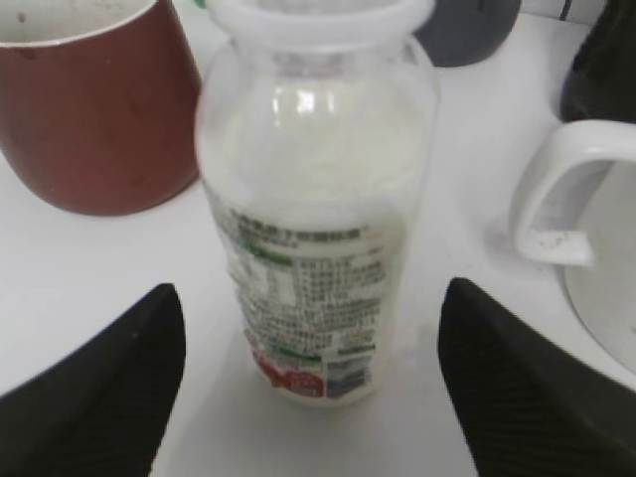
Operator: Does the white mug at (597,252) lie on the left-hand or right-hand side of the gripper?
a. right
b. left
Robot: a. right
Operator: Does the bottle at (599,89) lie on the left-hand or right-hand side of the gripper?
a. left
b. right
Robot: b. right
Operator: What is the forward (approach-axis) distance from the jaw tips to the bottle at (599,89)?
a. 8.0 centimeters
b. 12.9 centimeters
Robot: b. 12.9 centimeters
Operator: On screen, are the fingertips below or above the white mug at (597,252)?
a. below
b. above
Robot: a. below
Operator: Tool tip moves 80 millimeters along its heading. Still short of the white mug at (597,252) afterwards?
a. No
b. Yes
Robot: a. No
